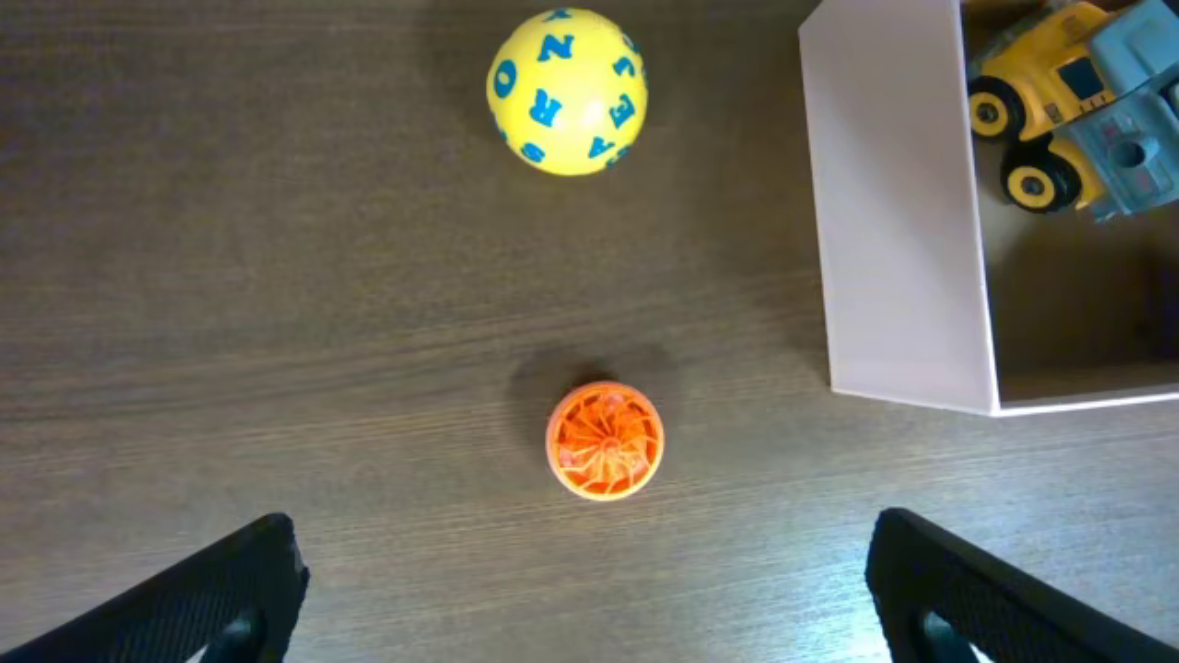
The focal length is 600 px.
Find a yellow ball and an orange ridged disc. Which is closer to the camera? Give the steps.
Yellow ball: pixel (566, 76), depth ~ 22.4 cm
Orange ridged disc: pixel (603, 441), depth ~ 25.8 cm
Comparison: 22.4 < 25.8
Answer: yellow ball
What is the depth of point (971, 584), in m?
0.07
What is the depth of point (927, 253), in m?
0.22
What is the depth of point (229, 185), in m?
0.27
